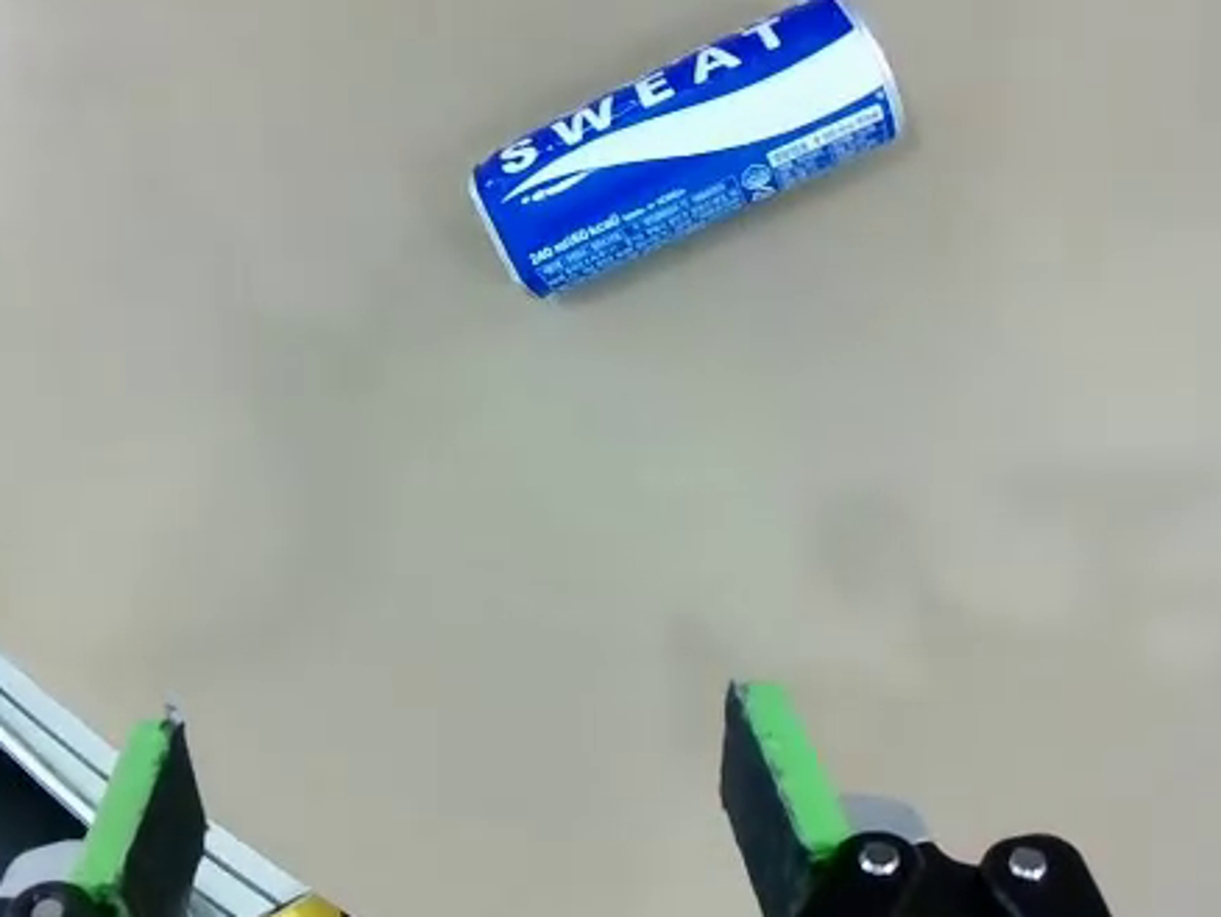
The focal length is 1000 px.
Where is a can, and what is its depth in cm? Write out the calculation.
Location: (684, 143)
Edge pixels: (653, 72), (721, 219)
Apparent size = √((721 - 653)² + (219 - 72)²) = 162 px
True size ≈ 5.0 cm
Depth = focal length × true size / apparent size = 1000 × 5.0 / 162 = 30.9 cm
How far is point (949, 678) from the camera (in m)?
0.296
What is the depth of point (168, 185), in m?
0.412
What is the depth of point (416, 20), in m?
0.373
